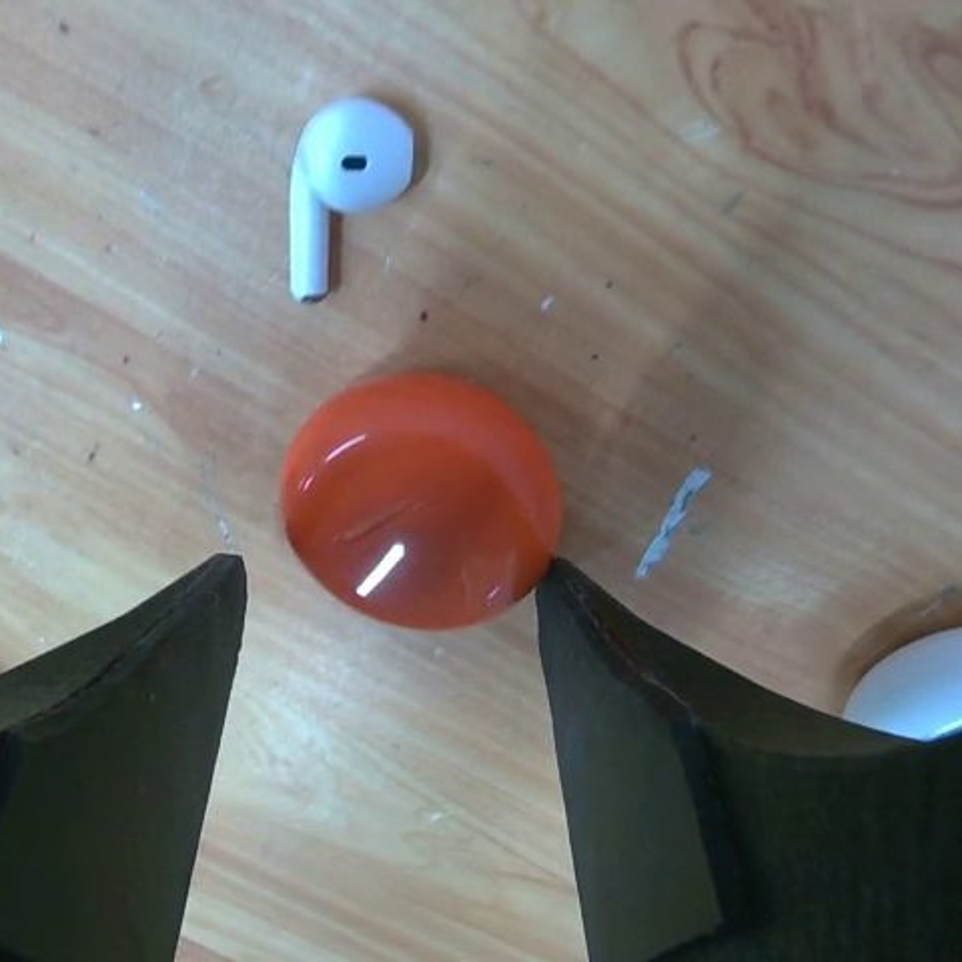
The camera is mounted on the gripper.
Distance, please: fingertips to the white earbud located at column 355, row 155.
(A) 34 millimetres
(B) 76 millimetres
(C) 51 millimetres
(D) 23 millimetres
B

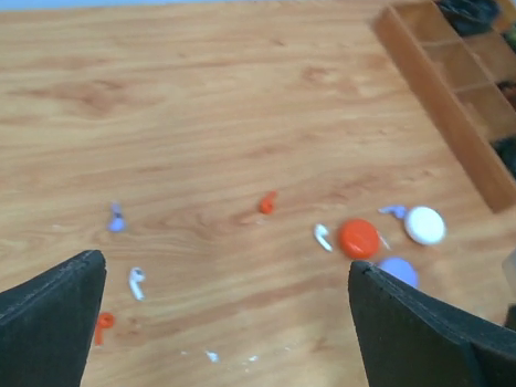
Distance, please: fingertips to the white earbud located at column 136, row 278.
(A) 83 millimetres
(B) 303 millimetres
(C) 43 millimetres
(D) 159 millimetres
B

